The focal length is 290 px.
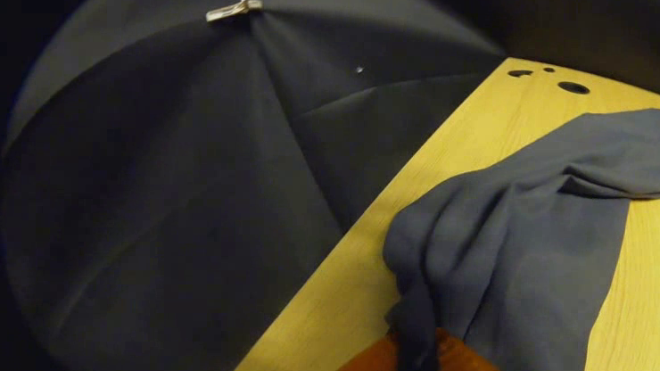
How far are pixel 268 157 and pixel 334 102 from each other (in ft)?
0.541

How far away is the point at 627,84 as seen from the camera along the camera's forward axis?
0.281m

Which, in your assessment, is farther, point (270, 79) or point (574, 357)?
point (270, 79)

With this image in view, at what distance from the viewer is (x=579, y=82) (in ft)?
1.056

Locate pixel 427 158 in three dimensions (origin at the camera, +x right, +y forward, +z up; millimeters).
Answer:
(97, 275, 32)

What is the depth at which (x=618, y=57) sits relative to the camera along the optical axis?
255 mm

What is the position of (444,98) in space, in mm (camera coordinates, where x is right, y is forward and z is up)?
(218, 520, 206)

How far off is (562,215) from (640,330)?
117 mm

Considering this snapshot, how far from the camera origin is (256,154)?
512 mm

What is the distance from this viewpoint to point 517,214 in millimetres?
163

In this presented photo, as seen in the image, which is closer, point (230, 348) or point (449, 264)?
point (449, 264)

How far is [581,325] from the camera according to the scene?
0.312ft

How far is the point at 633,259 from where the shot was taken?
4.23 inches

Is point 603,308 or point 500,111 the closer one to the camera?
point 603,308

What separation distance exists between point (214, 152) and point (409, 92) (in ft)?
1.253

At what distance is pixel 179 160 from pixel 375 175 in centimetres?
39.4

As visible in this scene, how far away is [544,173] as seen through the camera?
0.178m

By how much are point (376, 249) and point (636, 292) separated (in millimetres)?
196

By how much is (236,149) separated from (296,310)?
37.9 cm

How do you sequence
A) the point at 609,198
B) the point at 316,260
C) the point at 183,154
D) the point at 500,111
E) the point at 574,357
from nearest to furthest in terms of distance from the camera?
1. the point at 574,357
2. the point at 609,198
3. the point at 500,111
4. the point at 183,154
5. the point at 316,260

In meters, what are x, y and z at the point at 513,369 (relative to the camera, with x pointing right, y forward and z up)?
(0.084, 0.093, -0.107)

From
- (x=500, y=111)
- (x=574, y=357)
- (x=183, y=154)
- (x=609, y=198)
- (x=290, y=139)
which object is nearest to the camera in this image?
(x=574, y=357)

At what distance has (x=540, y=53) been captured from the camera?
0.384 m
